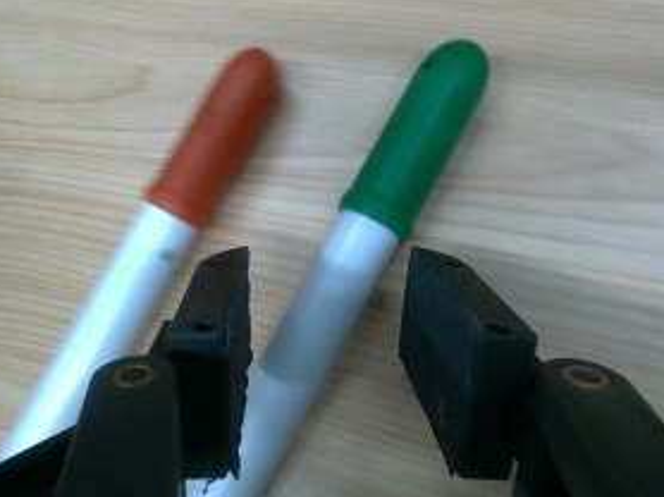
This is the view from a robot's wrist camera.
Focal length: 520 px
Which way would a fan aimed from the orange marker at (225, 127) at the green-capped marker at (390, 189) push the air, left or right as seen by the camera?
right
Of the orange marker at (225, 127) or the green-capped marker at (390, 189), which one would someone be wrong to call the one on the left in this photo?
the green-capped marker
